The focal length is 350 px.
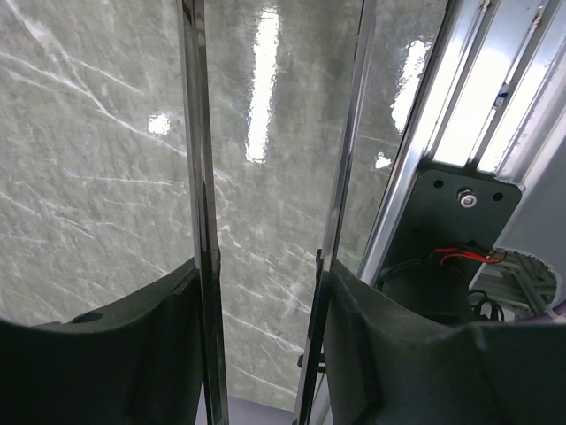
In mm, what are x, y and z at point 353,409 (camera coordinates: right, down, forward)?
(16, 43, 76)

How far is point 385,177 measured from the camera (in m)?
0.249

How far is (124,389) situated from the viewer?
6.2cm

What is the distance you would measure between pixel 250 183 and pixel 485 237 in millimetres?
180

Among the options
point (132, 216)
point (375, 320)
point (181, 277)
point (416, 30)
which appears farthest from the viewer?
point (132, 216)

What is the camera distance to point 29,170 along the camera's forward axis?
305 mm

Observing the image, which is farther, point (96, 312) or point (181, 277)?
point (181, 277)

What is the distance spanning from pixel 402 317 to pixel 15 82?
1.054 feet

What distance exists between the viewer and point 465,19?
7.54 inches

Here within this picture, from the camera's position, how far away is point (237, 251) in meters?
0.310

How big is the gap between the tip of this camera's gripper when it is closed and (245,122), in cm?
12.9

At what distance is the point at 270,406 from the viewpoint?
0.442 m

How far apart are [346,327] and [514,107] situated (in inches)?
7.91

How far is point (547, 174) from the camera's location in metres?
0.224

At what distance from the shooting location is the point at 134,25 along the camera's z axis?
22.5 cm

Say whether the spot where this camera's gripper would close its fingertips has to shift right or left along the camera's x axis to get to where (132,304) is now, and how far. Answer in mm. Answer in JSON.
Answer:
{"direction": "left", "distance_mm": 31}

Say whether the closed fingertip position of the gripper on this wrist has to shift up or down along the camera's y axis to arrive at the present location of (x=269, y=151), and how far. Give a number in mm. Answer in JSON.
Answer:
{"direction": "up", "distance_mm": 64}

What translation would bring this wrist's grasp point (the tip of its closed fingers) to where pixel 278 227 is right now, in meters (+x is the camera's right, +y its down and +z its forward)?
(0.003, -0.007, 0.139)

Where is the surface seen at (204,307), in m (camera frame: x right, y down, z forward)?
(-0.026, 0.031, 0.117)

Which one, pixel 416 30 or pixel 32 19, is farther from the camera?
pixel 32 19

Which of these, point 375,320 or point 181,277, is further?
point 181,277

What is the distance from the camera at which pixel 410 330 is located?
0.065 m

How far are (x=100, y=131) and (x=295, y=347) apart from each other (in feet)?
0.903

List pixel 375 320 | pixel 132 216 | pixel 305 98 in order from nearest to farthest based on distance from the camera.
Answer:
pixel 375 320
pixel 305 98
pixel 132 216

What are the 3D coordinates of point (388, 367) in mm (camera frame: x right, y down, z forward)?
(16, 23, 52)

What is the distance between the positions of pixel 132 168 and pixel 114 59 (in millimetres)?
83

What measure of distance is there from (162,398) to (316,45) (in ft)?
0.669
